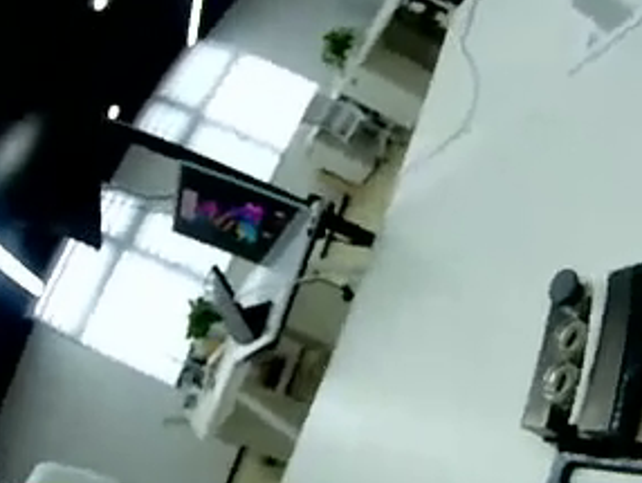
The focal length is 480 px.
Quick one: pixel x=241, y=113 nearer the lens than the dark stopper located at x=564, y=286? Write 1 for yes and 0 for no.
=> 0
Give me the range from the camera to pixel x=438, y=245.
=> 0.54m
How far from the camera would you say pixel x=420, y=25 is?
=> 3.70m
